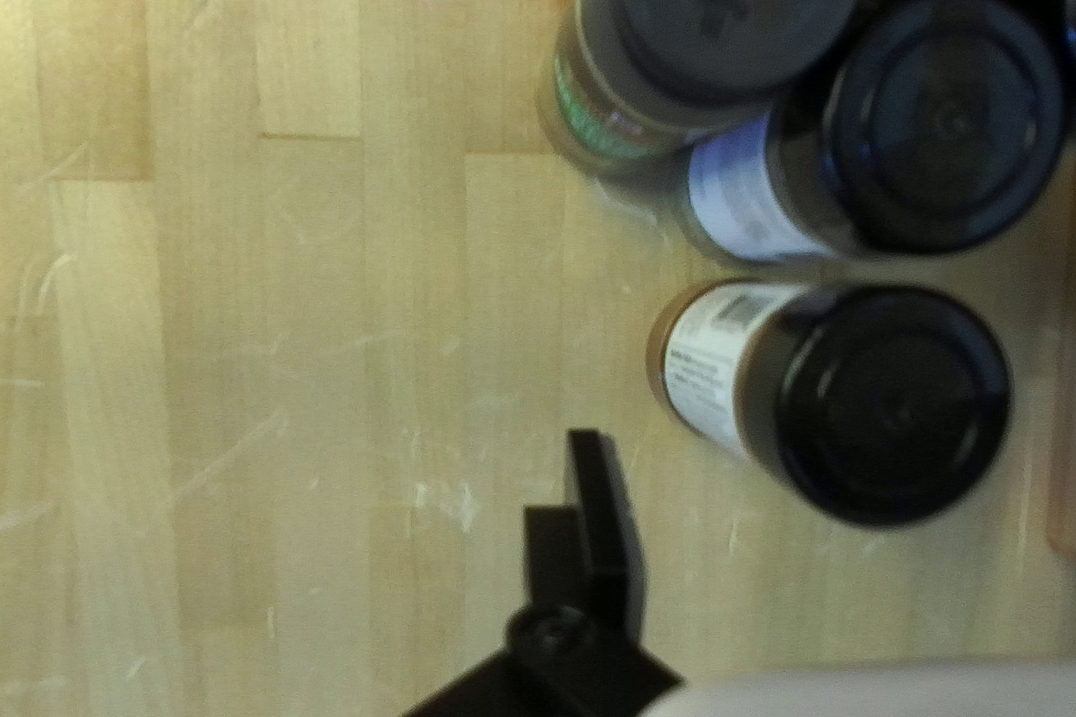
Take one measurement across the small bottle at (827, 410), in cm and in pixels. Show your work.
True size ≈ 4.2 cm
Edge pixels: (823, 510), (832, 287)
Size in the image = sqrt((832 - 823)^2 + (510 - 287)^2) = 223 px
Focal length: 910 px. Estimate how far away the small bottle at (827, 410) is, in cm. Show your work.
Distance = focal length * true size / size in the image = 910 * 4.2 / 223 = 17.1 cm
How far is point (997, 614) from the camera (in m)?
0.291
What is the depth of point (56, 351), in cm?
25.6
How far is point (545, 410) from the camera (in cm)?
26.9
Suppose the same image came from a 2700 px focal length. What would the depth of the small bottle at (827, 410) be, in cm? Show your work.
Distance = focal length * true size / size in the image = 2700 * 4.2 / 223 = 50.9 cm
